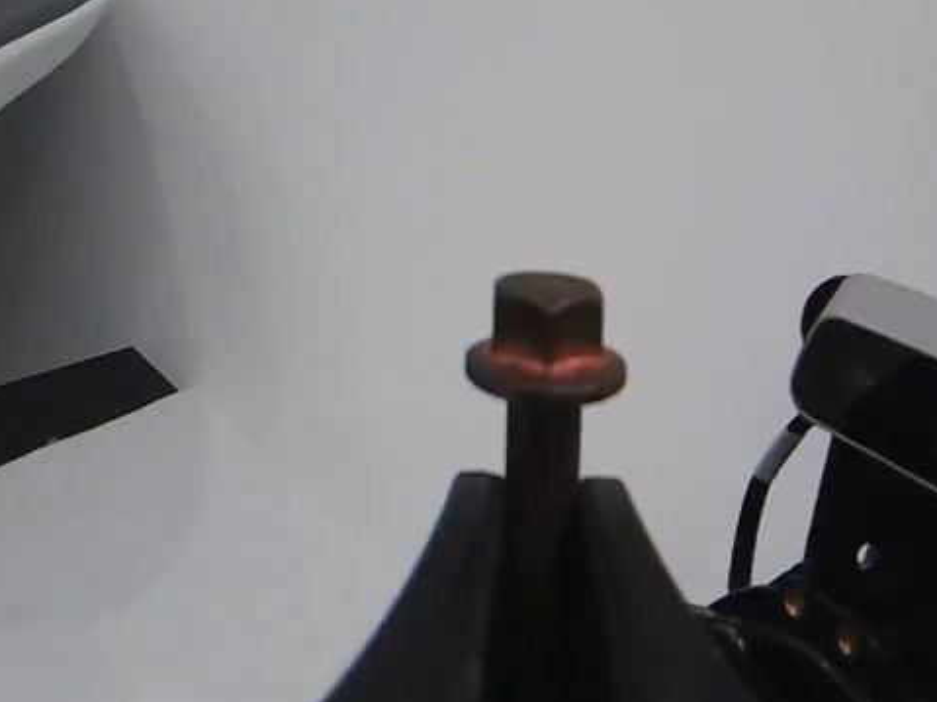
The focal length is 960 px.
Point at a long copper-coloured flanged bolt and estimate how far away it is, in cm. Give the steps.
Position in the image: (546, 360)
Edges: (537, 272), (571, 673)
Size in pixels = √((571 - 537)² + (673 - 272)²) = 402 px
Real size ≈ 4.5 cm
Depth = focal length × real size / size in pixels = 960 × 4.5 / 402 = 10.7 cm
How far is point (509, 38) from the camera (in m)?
0.477
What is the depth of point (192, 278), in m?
0.558
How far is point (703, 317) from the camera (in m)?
0.471
